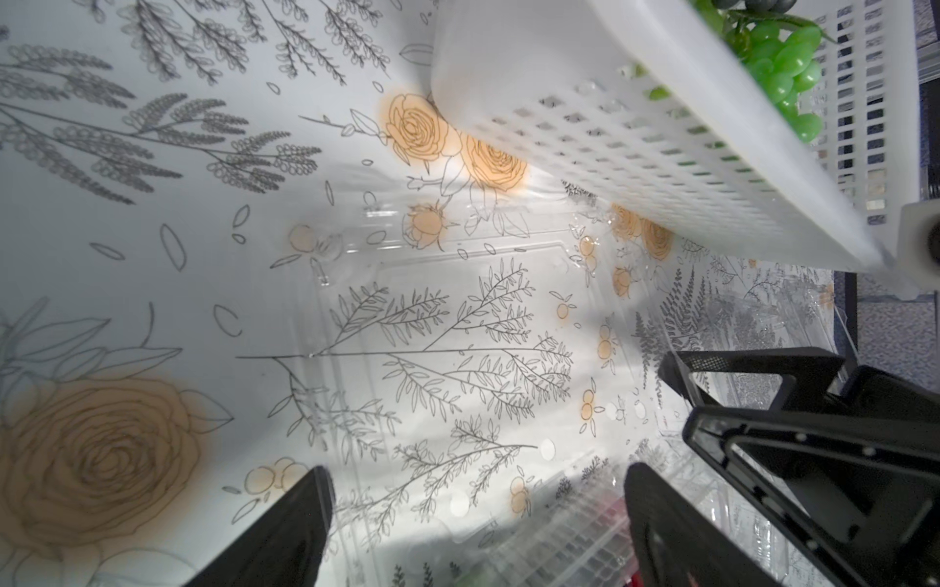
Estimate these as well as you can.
How do I reposition the tool tip sideways and up or down so it's aimed at the basket @ 700,157, in metres? Round it. Use signs: + is right and down. -> 0.07, -0.08
Going 0.026 meters along the direction the fingers point: short of the basket @ 700,157 still? -> yep
